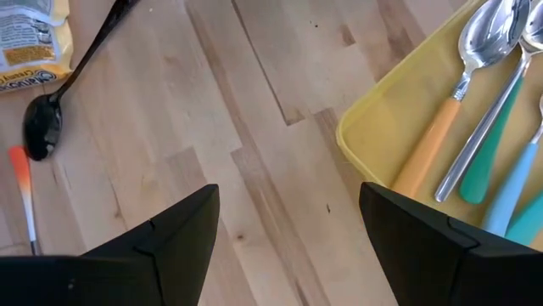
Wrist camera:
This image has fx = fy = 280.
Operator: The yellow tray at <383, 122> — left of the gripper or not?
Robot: no
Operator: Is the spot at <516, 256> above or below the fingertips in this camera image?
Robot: below
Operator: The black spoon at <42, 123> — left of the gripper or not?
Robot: yes
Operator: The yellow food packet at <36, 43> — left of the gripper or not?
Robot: yes
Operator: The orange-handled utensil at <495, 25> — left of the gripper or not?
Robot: no
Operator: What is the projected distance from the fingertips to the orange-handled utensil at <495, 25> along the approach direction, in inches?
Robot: 6.0 inches
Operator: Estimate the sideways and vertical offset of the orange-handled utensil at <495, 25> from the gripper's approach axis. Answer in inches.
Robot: 6.9 inches right, then 2.9 inches up
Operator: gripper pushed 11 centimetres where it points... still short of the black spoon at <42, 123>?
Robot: yes
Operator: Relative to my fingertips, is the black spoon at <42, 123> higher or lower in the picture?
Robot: higher
